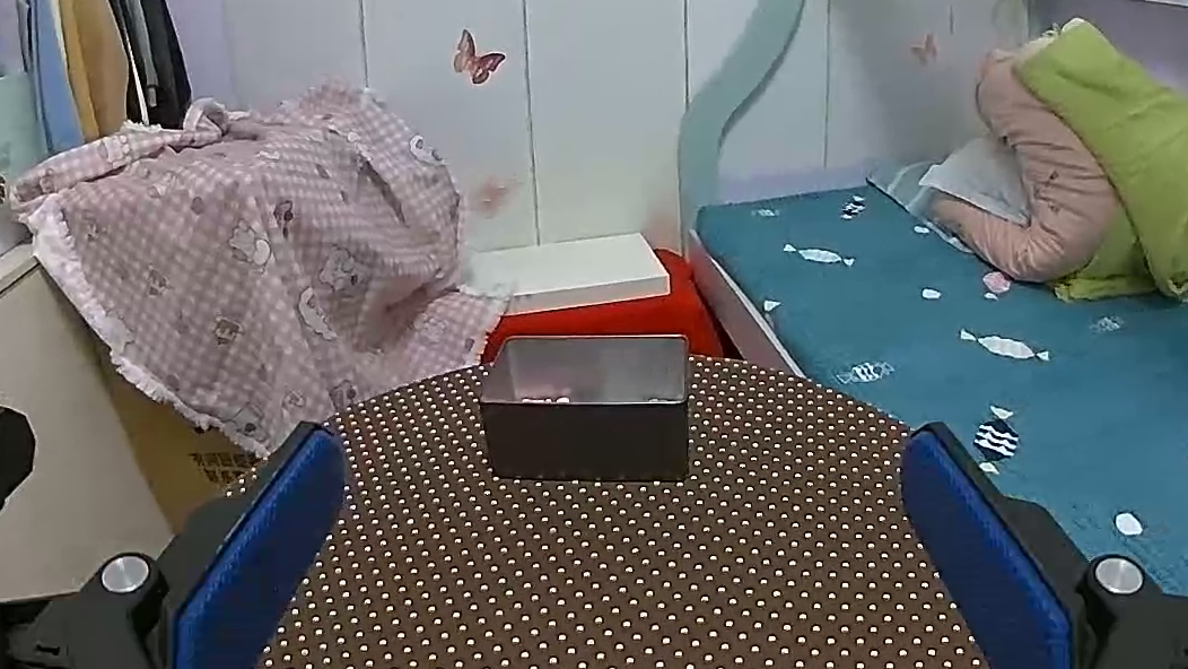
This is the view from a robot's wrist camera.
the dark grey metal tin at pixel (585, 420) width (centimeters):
14.0
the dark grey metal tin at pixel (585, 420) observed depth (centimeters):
45.3
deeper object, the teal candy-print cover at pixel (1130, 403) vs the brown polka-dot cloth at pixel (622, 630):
teal candy-print cover
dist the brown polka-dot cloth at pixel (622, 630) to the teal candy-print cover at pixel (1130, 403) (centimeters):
96.7
